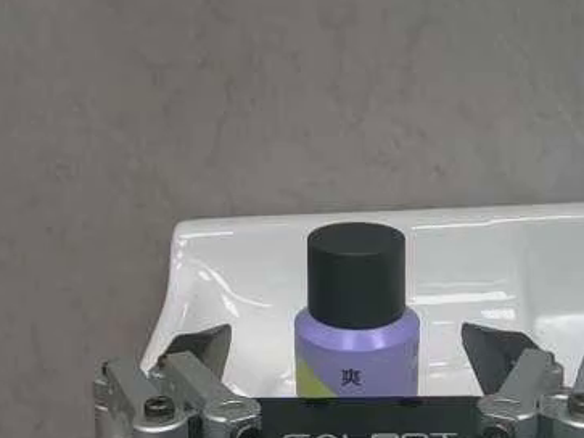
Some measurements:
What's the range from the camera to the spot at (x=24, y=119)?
375mm.
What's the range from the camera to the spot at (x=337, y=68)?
359mm.
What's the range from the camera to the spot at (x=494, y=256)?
360mm.
